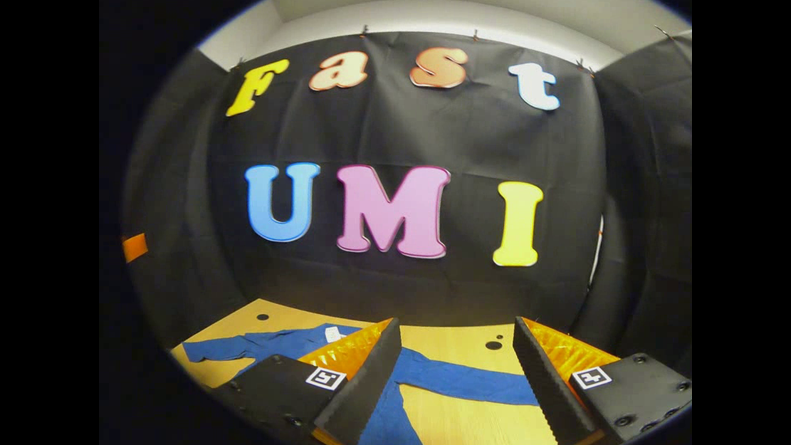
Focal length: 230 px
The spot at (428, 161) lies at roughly sixty-seven centimetres from the camera.
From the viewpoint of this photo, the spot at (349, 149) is seventy-one centimetres away.
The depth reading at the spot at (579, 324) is sixty-one centimetres.
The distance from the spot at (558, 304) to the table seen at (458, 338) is forty-two centimetres.
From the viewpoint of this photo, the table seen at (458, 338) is sixty-seven centimetres away.
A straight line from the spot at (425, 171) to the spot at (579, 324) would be ninety-two centimetres long.
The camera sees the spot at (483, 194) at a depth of sixty-five centimetres.
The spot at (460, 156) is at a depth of sixty-six centimetres.
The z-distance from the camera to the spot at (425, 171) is sixty-seven centimetres.
